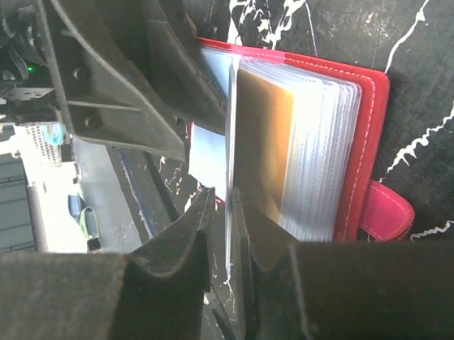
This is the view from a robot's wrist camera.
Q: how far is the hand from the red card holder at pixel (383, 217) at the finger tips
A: Approximately 0.063 meters.
